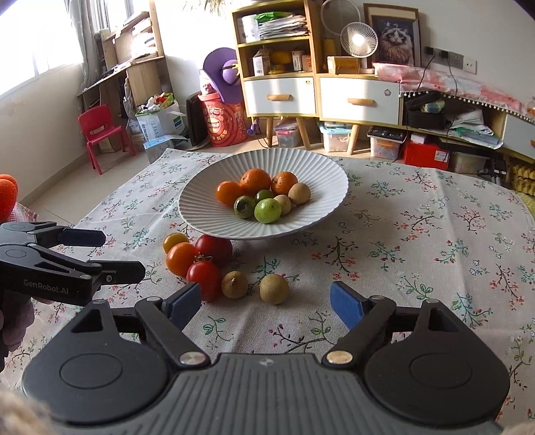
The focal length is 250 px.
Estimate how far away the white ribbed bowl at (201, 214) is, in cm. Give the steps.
Actual size ≈ 20.4 cm
Edge pixels: (178, 200), (348, 187)
Size in the image = sqrt((348 - 178)^2 + (200 - 187)^2) = 170 px
Depth = focal length * actual size / size in the image = 250 * 20.4 / 170 = 30.0 cm
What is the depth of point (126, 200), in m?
0.417
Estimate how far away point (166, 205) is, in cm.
37.7
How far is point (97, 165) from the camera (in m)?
1.526
